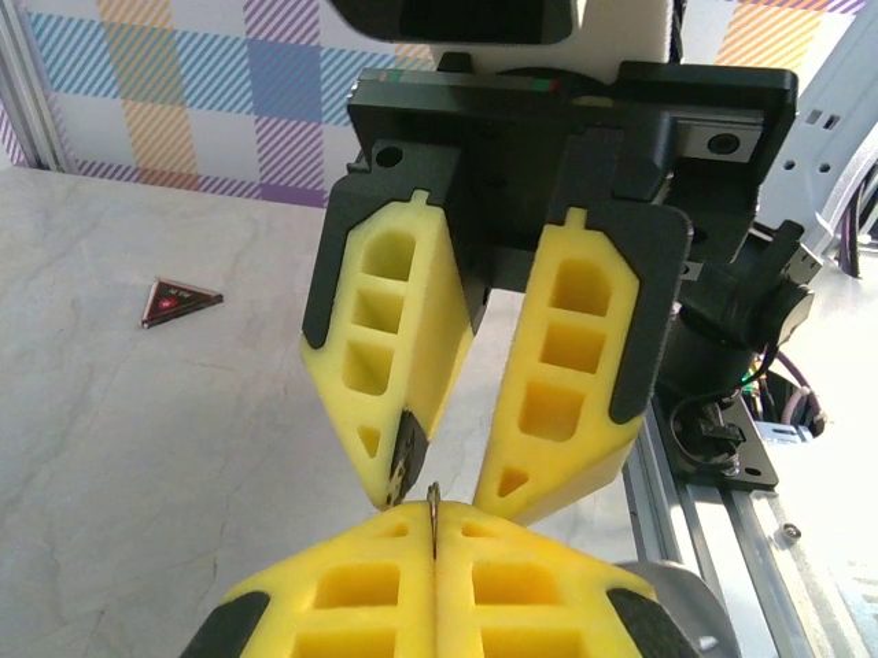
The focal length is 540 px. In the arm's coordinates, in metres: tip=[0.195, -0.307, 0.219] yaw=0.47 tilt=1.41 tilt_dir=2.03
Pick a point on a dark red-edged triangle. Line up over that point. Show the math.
Dark red-edged triangle: pixel (172, 298)
Spot straight below the gripper: below the image
Offset right in the image ≈ -0.213 m
Offset up in the image ≈ 0.343 m
Image right, in the arm's axes = (cos(yaw), sin(yaw)) = (cos(0.47), sin(0.47)) = (0.892, 0.453)
Image up, in the arm's axes = (-sin(yaw), cos(yaw)) = (-0.453, 0.892)
Move = offset right * image right + offset up * image up = -0.213 * (0.892, 0.453) + 0.343 * (-0.453, 0.892) = (-0.345, 0.209) m
New position = tip + move = (0.195, -0.307) + (-0.345, 0.209) = (-0.150, -0.098) m
Length of the move = sqrt((-0.345)^2 + 0.209^2) = 0.403 m
Lined up before the move (within 0.02 m)? 0.403 >= 0.02, so no
